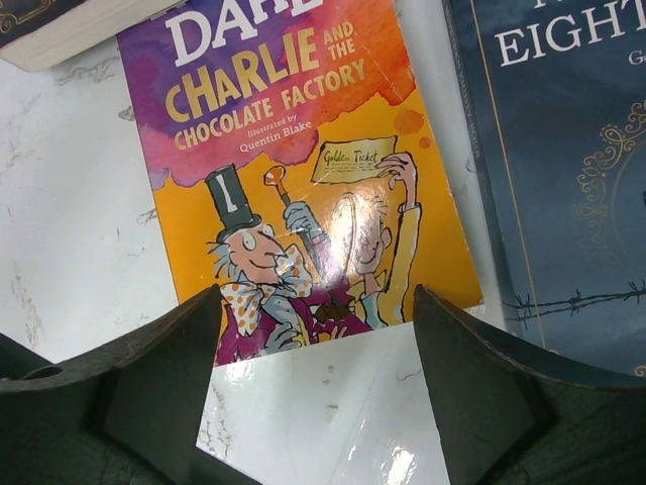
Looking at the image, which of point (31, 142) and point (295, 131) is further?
point (31, 142)

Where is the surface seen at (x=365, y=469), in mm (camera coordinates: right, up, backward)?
(20, -102, -178)

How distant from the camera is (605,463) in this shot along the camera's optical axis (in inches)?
2.13

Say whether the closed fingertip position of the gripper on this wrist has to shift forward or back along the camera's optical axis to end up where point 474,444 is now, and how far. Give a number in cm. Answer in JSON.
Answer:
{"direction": "back", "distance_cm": 5.8}

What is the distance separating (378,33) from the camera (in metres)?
0.161

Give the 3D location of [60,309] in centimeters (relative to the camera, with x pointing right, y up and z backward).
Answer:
(-14.2, -3.6, -21.3)

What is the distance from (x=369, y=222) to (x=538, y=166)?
68 mm

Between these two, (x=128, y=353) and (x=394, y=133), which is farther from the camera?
(x=394, y=133)

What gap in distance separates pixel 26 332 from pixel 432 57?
10.04 inches

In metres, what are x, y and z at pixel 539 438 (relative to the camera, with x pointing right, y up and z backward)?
(0.036, -0.032, -0.064)

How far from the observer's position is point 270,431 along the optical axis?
0.187 meters

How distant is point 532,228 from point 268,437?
0.489 feet

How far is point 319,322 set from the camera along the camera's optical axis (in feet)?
0.542

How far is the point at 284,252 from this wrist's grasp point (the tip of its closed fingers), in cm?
3.1

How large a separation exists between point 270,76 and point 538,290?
14.2 centimetres

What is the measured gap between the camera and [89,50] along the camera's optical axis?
0.212m

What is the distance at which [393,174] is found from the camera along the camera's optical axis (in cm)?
15.9

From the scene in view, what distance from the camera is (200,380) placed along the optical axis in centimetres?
12.4

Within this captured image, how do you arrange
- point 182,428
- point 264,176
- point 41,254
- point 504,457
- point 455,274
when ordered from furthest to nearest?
1. point 41,254
2. point 264,176
3. point 455,274
4. point 182,428
5. point 504,457

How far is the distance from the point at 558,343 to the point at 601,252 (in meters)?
0.037

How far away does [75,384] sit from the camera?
65mm

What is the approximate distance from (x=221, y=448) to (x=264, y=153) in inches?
5.64

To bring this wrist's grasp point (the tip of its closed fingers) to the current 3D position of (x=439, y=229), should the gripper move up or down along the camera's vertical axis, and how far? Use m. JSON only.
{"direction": "up", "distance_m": 0.026}

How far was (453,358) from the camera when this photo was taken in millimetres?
104

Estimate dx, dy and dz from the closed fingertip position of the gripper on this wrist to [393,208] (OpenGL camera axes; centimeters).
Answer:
(3.1, 3.5, -0.9)

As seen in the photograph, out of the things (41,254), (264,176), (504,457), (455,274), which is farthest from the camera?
(41,254)
